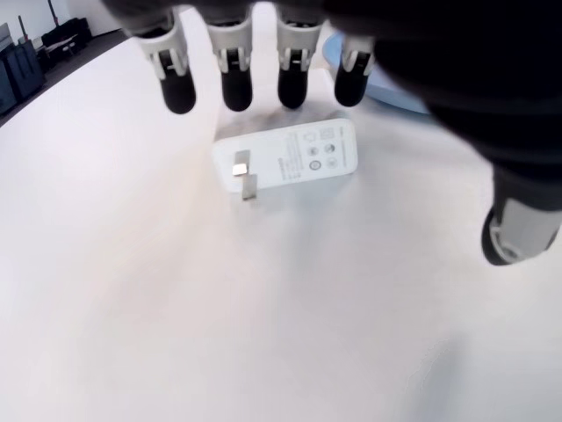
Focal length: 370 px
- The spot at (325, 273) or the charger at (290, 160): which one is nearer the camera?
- The spot at (325, 273), it seems.
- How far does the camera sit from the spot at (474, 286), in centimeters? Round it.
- Maybe 12 cm.
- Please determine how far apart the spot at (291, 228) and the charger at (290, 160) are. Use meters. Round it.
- Around 0.03 m.
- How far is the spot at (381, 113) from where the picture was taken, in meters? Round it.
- Approximately 0.21 m.
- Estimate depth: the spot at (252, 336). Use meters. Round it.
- Its depth is about 0.12 m.
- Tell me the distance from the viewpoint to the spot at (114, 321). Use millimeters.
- About 137 mm.
